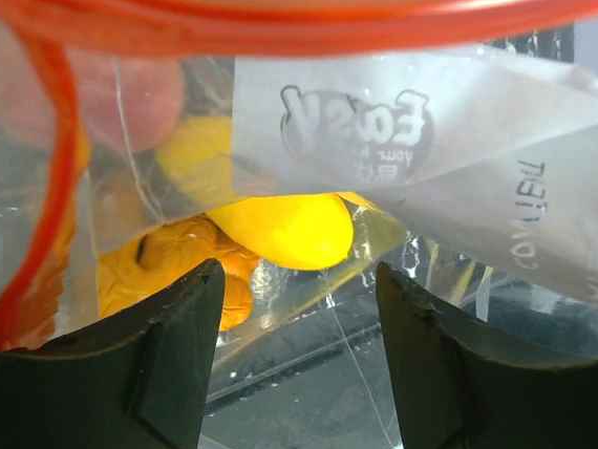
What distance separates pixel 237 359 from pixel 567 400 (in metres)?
0.274

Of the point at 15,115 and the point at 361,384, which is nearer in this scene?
the point at 15,115

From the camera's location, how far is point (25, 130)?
193 millimetres

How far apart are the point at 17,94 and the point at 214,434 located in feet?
0.775

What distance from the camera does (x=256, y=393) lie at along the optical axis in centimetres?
30.2

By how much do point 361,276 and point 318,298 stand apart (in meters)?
0.049

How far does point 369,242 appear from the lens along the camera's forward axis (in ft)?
1.178

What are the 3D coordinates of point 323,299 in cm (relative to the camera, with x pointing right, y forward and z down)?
(2.0, 33.5, 6.1)

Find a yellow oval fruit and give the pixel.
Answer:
[284,229]

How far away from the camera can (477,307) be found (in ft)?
1.409

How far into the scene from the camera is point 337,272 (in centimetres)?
33.9

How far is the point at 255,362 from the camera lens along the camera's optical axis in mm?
303

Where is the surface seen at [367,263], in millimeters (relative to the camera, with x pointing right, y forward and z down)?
(60, 360, 35)

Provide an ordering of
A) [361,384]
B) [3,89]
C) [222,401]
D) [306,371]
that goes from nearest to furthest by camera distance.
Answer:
[3,89]
[222,401]
[306,371]
[361,384]

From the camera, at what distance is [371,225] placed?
0.359 metres

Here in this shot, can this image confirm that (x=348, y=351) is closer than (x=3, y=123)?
No

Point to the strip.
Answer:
(284,20)

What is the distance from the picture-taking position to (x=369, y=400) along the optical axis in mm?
371

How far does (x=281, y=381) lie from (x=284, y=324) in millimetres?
44
